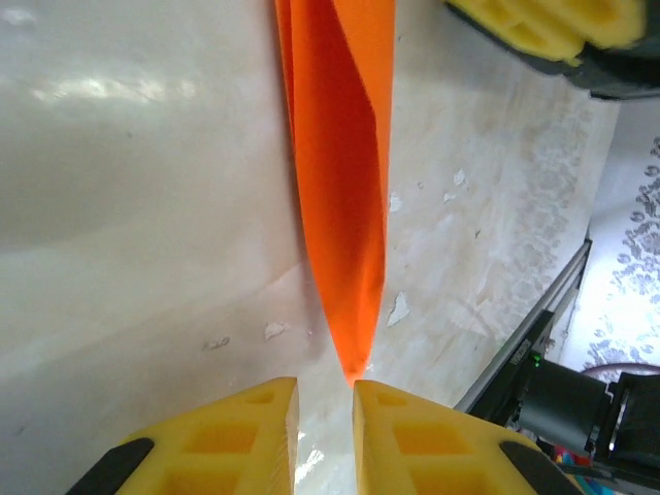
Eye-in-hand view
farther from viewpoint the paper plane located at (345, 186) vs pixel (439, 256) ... Pixel (439, 256)
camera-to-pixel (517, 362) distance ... 0.33 m
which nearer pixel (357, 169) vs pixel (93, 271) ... Pixel (93, 271)
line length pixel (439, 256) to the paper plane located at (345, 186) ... 0.09 m
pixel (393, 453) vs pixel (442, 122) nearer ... Pixel (393, 453)
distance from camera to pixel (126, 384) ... 0.07 m
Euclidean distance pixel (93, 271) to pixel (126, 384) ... 0.02 m
